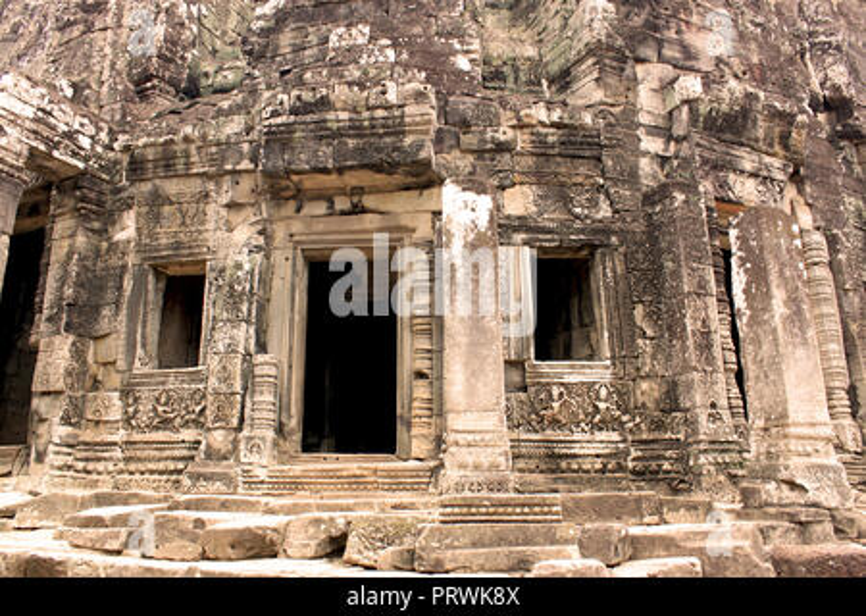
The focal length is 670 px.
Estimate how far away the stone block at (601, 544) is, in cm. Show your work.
Edge pixels: (578, 544), (631, 544)
Physical span ≈ 33.4 cm
Span in the image = 631 − 578 = 53 px
Depth = focal length × physical span / span in the image = 670 × 33.4 / 53 = 422.2 cm
